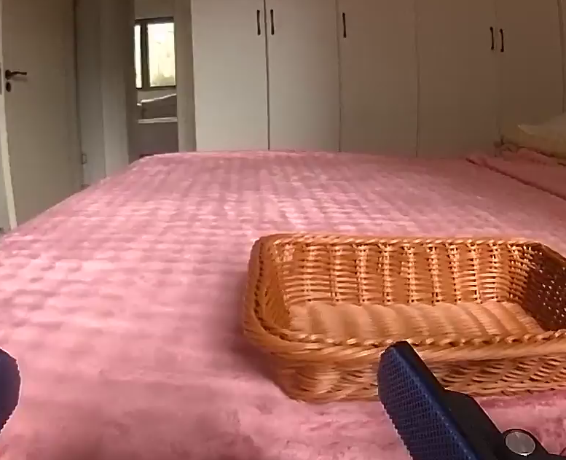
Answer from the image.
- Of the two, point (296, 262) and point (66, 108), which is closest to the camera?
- point (296, 262)
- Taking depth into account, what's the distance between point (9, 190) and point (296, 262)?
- 2.12 meters
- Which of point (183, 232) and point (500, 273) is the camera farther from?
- point (183, 232)
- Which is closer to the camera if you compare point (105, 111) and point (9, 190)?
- point (9, 190)
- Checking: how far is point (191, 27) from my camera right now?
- 2.02 meters
